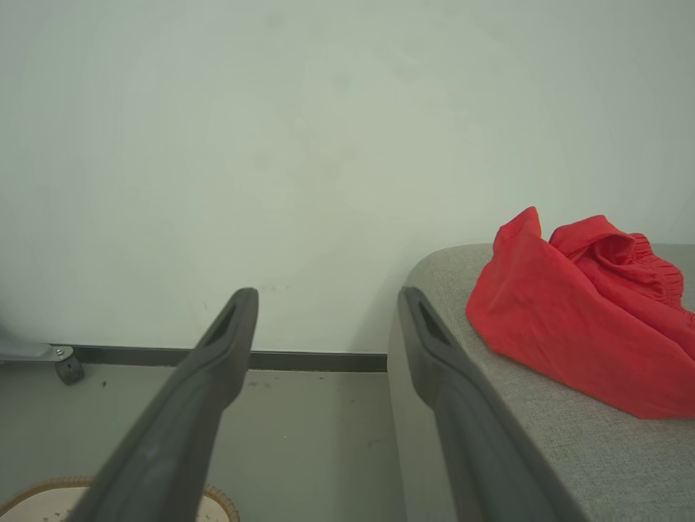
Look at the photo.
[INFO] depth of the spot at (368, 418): 64.9 cm
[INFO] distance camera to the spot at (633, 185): 55.4 cm
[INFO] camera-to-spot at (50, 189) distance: 60.5 cm
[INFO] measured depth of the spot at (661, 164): 53.6 cm
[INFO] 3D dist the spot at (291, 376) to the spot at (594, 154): 66.5 cm
